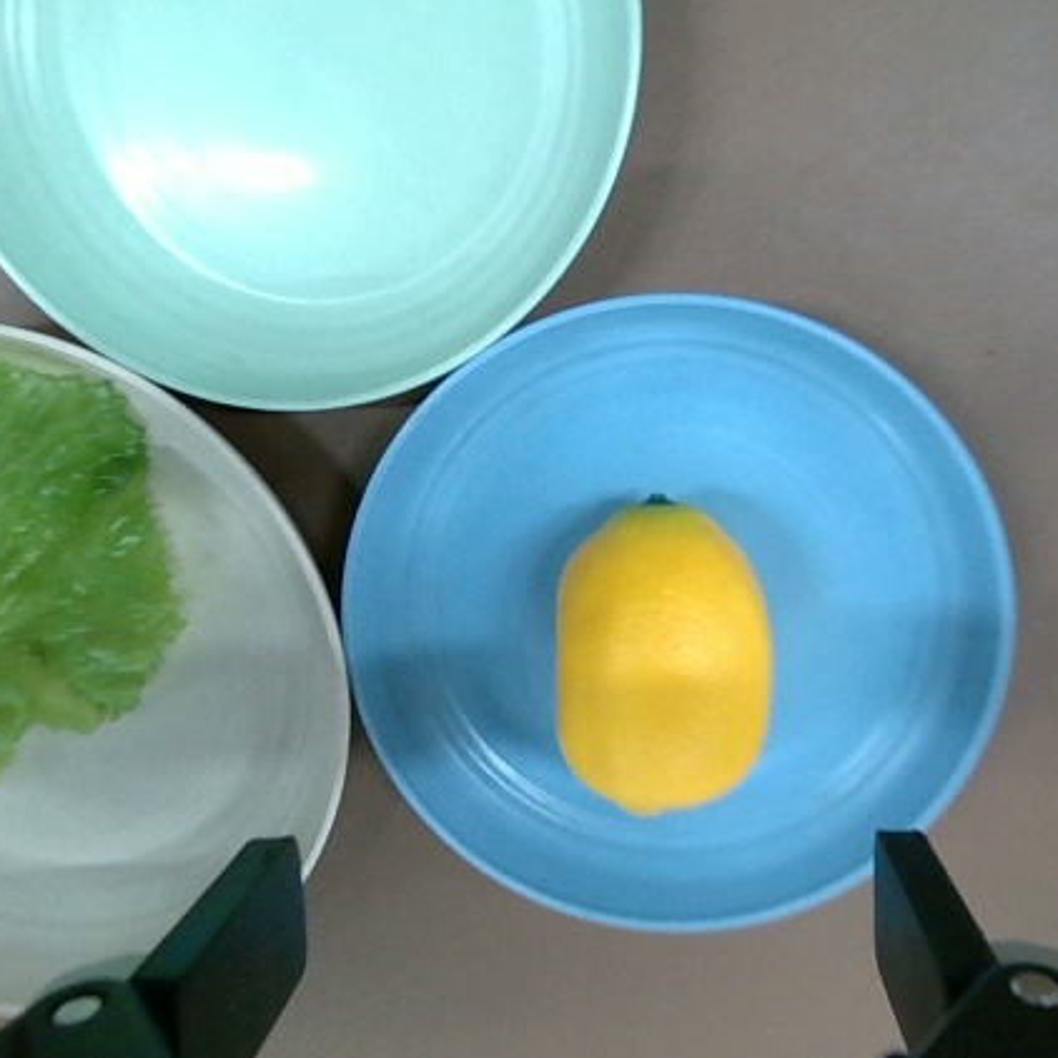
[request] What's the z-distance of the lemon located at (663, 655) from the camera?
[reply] 25.5 cm
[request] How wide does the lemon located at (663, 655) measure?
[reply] 5.8 cm
